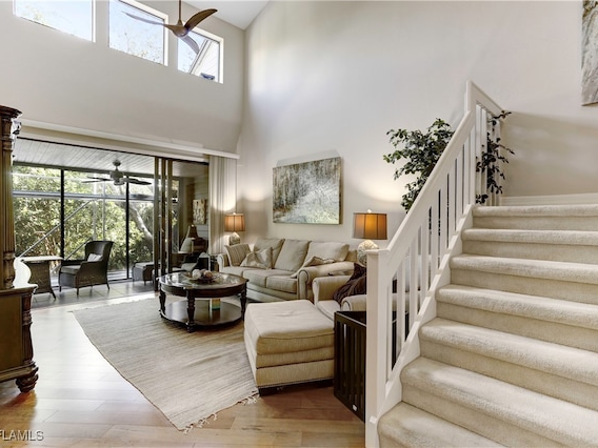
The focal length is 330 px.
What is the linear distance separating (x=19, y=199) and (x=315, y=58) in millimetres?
5957

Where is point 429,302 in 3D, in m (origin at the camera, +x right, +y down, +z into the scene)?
(0.84, 0.51, 2.12)

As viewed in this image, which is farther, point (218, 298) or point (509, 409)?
point (218, 298)

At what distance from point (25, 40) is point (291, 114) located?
12.1 ft

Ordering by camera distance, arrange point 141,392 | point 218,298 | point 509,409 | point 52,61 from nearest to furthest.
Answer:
1. point 509,409
2. point 141,392
3. point 218,298
4. point 52,61

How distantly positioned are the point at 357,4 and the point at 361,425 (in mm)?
5172

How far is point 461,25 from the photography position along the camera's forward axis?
362cm

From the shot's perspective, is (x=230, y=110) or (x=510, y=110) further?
(x=230, y=110)

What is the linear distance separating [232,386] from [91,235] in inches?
237

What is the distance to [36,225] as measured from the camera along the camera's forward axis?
254 inches

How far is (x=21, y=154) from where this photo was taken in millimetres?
5628

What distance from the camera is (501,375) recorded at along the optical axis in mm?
1673

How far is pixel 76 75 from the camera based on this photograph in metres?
4.77

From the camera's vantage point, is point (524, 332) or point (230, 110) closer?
point (524, 332)

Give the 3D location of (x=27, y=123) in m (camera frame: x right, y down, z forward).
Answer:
(-3.56, -1.32, 4.44)

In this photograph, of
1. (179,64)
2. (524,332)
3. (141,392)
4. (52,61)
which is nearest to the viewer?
(524,332)

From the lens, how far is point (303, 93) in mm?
5585

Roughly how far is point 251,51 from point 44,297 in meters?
5.73

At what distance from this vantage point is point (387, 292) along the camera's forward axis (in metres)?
1.83

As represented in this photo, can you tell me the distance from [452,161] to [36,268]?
19.3ft

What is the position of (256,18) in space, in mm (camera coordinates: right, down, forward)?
(-829, -4036, 6512)

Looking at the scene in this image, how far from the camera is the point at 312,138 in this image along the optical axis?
17.8 ft

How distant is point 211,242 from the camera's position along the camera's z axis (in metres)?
6.54
